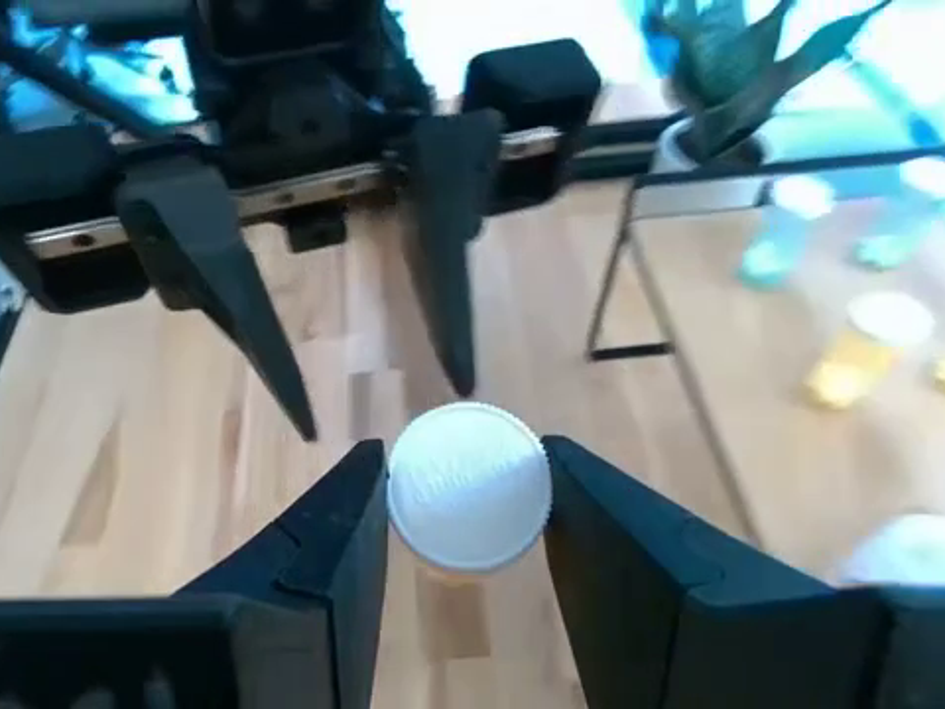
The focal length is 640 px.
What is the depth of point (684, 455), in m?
0.473
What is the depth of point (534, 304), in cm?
57.3
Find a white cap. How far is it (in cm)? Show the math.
Position in the image: (467, 463)
Opposite edges: (469, 402), (469, 572)
Apparent size = 572 - 402 = 170 px
Actual size ≈ 2.6 cm
Depth = focal length · actual size / apparent size = 640 · 2.6 / 170 = 9.8 cm
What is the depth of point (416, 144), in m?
0.179
